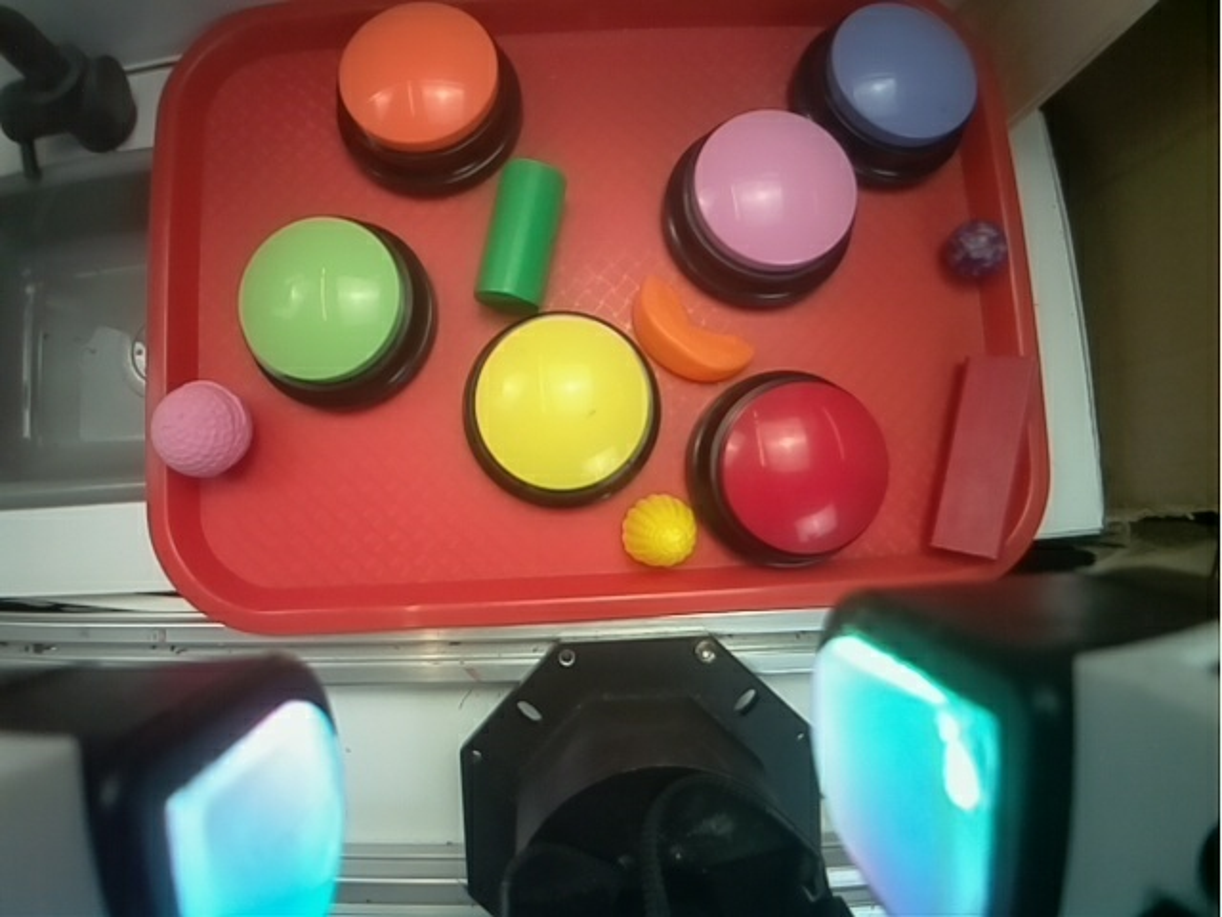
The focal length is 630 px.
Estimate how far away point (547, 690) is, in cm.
26.4
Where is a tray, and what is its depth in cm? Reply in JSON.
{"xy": [380, 575], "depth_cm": 28.4}
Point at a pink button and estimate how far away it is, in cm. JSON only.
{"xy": [772, 188], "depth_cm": 25.8}
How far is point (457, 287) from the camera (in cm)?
28.9
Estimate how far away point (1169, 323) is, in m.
0.259
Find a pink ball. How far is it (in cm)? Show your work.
Pixel: (199, 428)
Opposite edges: (162, 462), (240, 397)
Size in pixels = √((240 − 162)² + (462 − 397)²) = 102 px
Real size ≈ 4.3 cm
Depth = focal length × real size ÷ size in pixels = 630 × 4.3 ÷ 102 = 26.6 cm
